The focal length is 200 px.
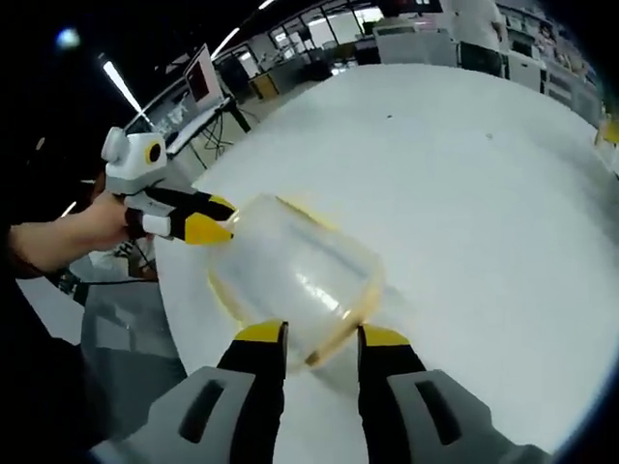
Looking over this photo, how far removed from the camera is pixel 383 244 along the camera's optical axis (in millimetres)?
216

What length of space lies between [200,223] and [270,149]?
355 mm

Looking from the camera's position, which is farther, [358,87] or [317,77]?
[317,77]

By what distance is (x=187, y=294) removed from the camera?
29.5 cm

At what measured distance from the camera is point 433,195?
223 mm

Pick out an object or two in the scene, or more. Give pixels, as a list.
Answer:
- container [295, 275]

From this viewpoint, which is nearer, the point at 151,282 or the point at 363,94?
the point at 151,282

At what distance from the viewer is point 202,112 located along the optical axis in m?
0.651

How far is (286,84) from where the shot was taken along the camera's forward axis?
12.415 ft

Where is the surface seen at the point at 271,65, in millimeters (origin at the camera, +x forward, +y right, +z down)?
(3701, -1140, -4220)

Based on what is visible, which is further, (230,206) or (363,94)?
(363,94)

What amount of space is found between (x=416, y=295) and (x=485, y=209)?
0.138 m

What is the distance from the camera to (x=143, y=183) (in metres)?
0.164

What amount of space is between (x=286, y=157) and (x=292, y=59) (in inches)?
194.21

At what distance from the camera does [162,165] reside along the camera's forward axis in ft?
0.612

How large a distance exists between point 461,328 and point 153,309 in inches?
20.06

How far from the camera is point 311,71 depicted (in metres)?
3.596

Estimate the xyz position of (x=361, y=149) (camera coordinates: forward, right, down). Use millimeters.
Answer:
(328, 76, -148)
